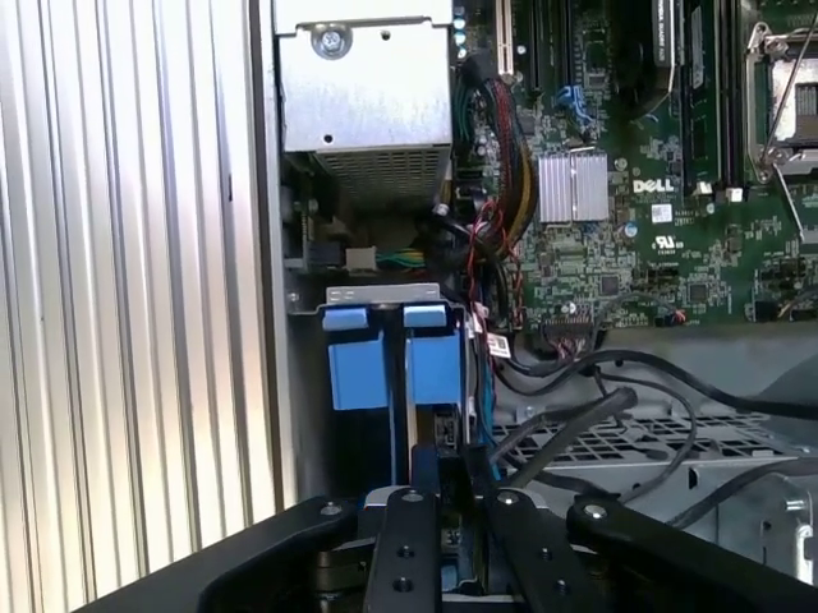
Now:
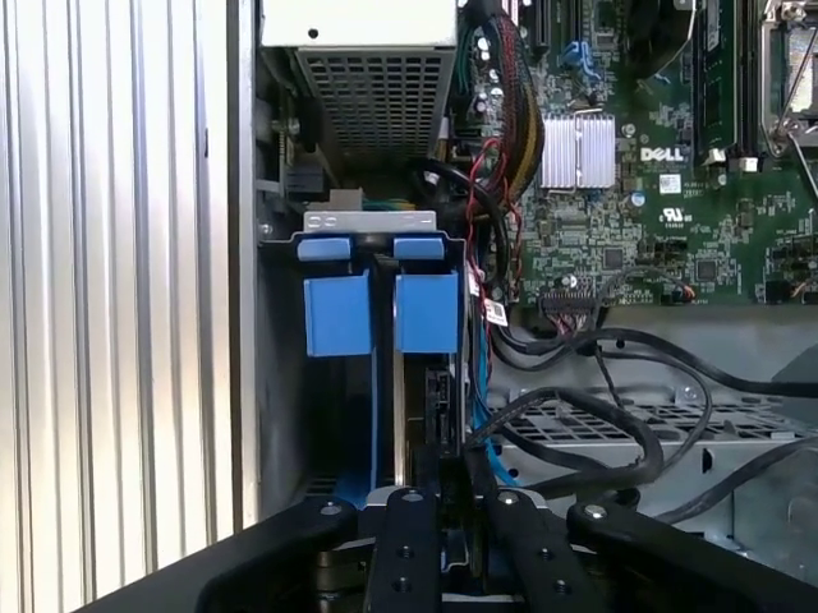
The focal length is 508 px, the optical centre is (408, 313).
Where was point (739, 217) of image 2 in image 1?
[728, 242]
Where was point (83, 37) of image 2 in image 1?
[116, 98]
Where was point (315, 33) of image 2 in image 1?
[330, 138]
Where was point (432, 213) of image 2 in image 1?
[436, 285]
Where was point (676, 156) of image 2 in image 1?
[667, 186]
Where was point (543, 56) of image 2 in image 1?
[538, 98]
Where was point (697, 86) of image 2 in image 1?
[684, 121]
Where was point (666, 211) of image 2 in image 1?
[658, 239]
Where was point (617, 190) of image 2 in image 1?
[612, 221]
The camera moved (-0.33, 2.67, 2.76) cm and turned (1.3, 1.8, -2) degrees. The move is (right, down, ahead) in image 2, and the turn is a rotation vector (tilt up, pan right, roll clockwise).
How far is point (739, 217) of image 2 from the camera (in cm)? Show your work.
In image 1: (728, 242)
Lens distortion: small
Corrected for the turn = (728, 242) rotated by (-1.3, -1.8, 2) degrees = (707, 266)
Disparity in y = 266 - 217 = 49 px
Pixels from centre = 266 - 313 = -47 px
Depth = (focal length * move down - pixels from centre * move ahead) / disparity = (508 * 2.67 - (-47) * 2.76) / 49 = (1356.36 - (-129.72)) / 49 = 1486.08 / 49 = 30.3 cm
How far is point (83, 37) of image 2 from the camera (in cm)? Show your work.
In image 1: (116, 98)
Lens distortion: small
Corrected for the turn = (116, 98) rotated by (-1.3, -1.8, 2) degrees = (105, 97)
Disparity in y = 97 - 37 = 60 px
Pixels from centre = 97 - 313 = -216 px
Depth = (focal length * move down - pixels from centre * move ahead) / disparity = (508 * 2.67 - (-216) * 2.76) / 60 = (1356.36 - (-596.16)) / 60 = 1952.52 / 60 = 32.5 cm
